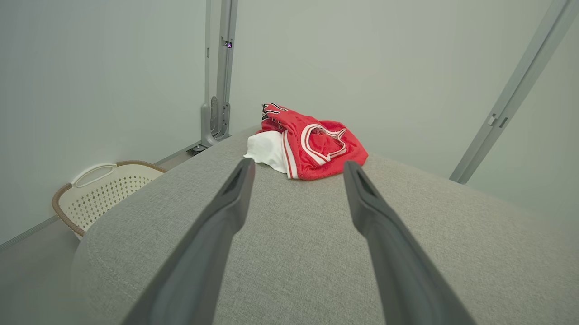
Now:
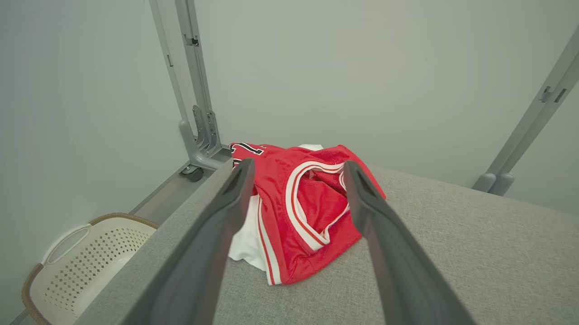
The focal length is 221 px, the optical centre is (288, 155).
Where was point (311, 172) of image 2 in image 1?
[318, 130]
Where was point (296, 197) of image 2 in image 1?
[308, 139]
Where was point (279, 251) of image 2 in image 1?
[296, 160]
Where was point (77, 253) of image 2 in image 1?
[102, 185]
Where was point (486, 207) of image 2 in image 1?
[436, 176]
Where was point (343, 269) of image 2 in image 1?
[336, 181]
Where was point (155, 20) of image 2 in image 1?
[206, 19]
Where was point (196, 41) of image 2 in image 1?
[230, 43]
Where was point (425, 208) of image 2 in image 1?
[393, 167]
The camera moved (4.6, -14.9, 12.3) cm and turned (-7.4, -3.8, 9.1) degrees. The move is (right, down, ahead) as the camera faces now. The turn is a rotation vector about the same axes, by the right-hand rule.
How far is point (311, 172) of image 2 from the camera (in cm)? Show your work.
Match in image 1: (318, 130)
Lens distortion: small
With the camera's turn undone = (318, 130) rotated by (7.4, 3.8, -9.1) degrees = (327, 94)
Parallax in y = 94 − 172 = -78 px
Pixels from centre = 94 − 155 = -61 px
Depth = (focal length × move down − pixels from centre × move ahead) ÷ parallax = (221 × (-14.9) − (-61) × 12.3) ÷ (-78) = (-3292.9 − (-750.3)) ÷ (-78) = -2542.6 ÷ (-78) = 32.6 cm
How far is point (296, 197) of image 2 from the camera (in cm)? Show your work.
Match in image 1: (308, 139)
Lens distortion: small
With the camera's turn undone = (308, 139) rotated by (7.4, 3.8, -9.1) degrees = (318, 105)
Parallax in y = 105 − 197 = -92 px
Pixels from centre = 105 − 155 = -50 px
Depth = (focal length × move down − pixels from centre × move ahead) ÷ parallax = (221 × (-14.9) − (-50) × 12.3) ÷ (-92) = (-3292.9 − (-615)) ÷ (-92) = -2677.9 ÷ (-92) = 29.1 cm
